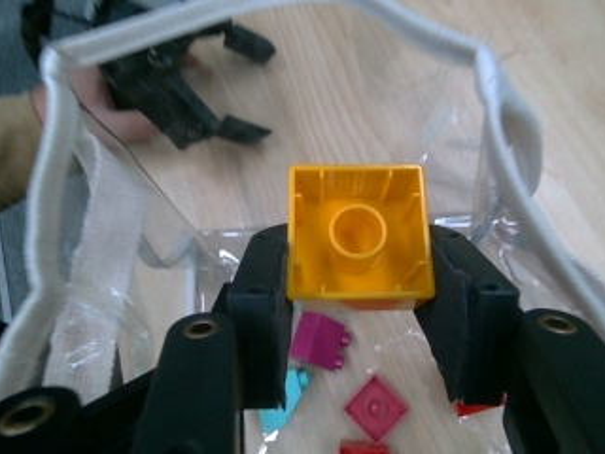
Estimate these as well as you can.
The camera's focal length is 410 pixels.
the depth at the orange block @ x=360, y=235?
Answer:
4.2 in
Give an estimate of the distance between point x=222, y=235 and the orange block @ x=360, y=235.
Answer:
9.1 in
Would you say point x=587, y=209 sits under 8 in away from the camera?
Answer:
No
